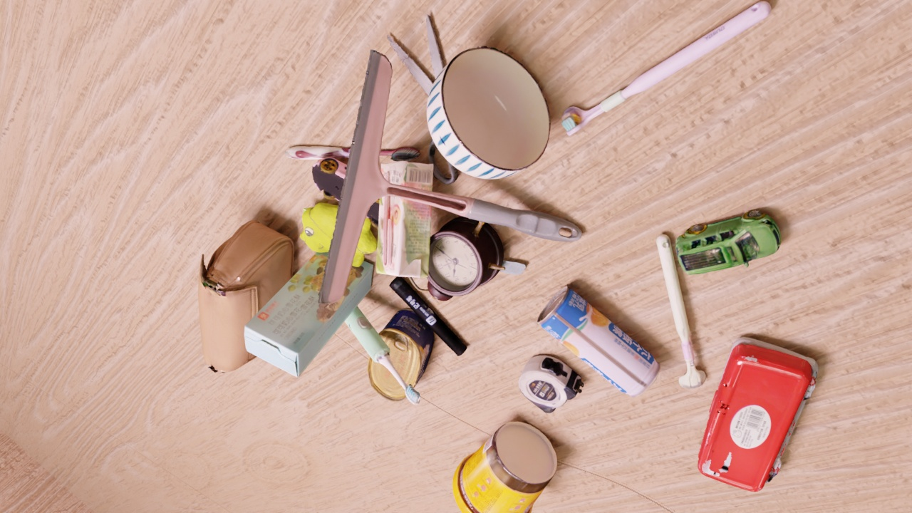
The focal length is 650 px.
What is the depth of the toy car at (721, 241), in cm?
59.8
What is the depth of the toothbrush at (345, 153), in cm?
74.9
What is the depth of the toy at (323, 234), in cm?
81.7
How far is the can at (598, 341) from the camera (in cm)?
71.7
